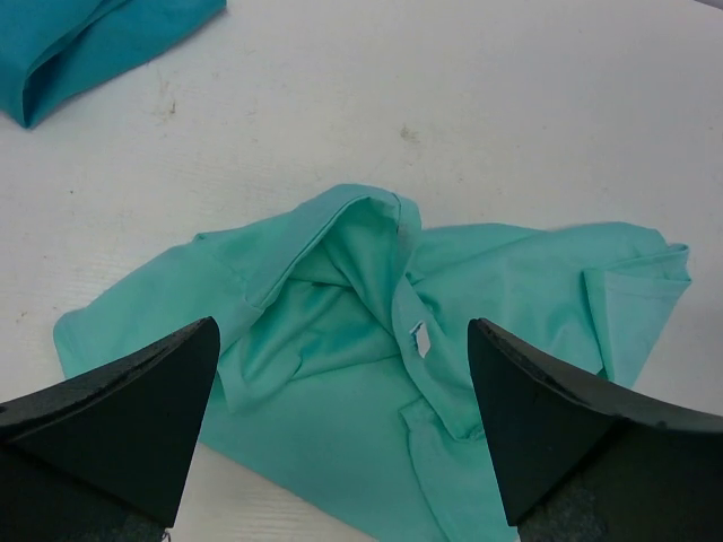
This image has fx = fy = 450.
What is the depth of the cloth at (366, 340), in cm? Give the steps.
Actual span ≈ 22.8 cm
Opposite edges: (341, 518), (388, 192)
Span in pixels = √((388 - 341)² + (518 - 192)²) = 329 px
Depth = focal length · actual span / span in pixels = 450 · 22.8 / 329 = 31.2 cm
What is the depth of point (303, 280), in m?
0.321
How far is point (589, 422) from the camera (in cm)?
7.1
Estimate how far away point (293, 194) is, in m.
0.351
